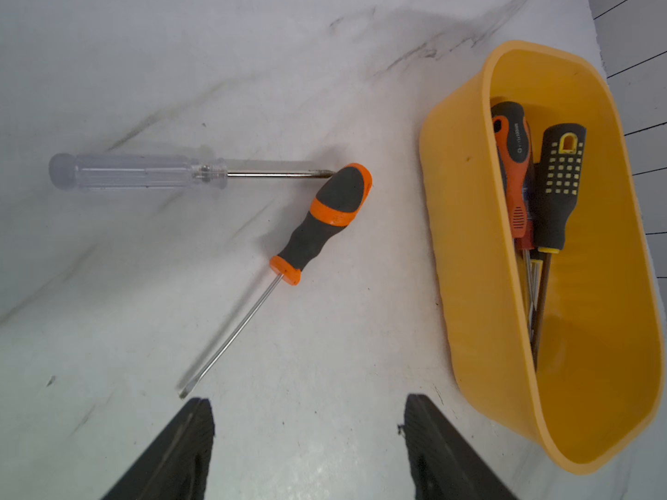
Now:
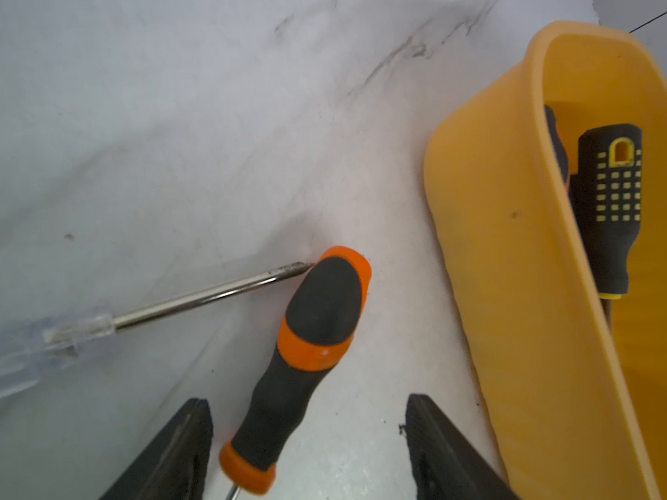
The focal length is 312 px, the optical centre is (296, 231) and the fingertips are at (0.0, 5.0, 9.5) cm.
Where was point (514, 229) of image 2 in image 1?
[466, 168]
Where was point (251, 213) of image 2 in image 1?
[301, 137]
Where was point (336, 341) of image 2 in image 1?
[345, 210]
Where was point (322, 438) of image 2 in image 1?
[327, 282]
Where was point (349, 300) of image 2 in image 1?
[356, 191]
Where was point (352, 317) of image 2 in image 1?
[357, 200]
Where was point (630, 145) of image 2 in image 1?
[575, 139]
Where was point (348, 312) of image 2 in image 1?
[355, 197]
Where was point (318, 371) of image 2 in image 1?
[333, 225]
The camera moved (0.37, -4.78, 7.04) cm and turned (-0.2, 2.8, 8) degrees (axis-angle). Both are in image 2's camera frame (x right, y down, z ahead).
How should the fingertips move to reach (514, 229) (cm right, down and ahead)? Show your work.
In image 1: (466, 168)
Lens distortion: small
With the camera's turn undone = (466, 168) rotated by (0.2, -2.8, -8) degrees = (437, 147)
Disparity in y = 147 - 229 = -82 px
Pixels from centre = 147 - 231 = -84 px
Depth = (focal length * move down - pixels from centre * move ahead) / disparity = (312 * (-4.78) - (-84) * 7.04) / (-82) = (-1491.36 - (-591.36)) / (-82) = -900 / (-82) = 11.0 cm
Right of the camera = (x - centre x) * depth / focal length = (514 - 296) * 11.0 / 312 = 7.7 cm
Down from the camera = (y - centre y) * depth / focal length = (229 - 231) * 11.0 / 312 = -0.1 cm
Offset = (right, down, depth) - fingertips = (7.7, -0.1, 11.0) - (0.0, 5.0, 9.5) = (7.7, -5.1, 1.5) cm
Would closing now pinch that exact spot? no
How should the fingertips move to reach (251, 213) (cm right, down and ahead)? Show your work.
In image 1: (301, 137)
Lens distortion: small, but non-square pixels can throw off triangulation
Depth by eye ~ 12.0 cm
Right of the camera = (x - centre x) * depth / focal length = (251 - 296) * 12.0 / 312 = -1.7 cm
Down from the camera = (y - centre y) * depth / focal length = (213 - 231) * 12.0 / 312 = -0.7 cm
Offset = (right, down, depth) - fingertips = (-1.7, -0.7, 12.0) - (0.0, 5.0, 9.5) = (-1.7, -5.7, 2.5) cm
Would closing now pinch that exact spot? no
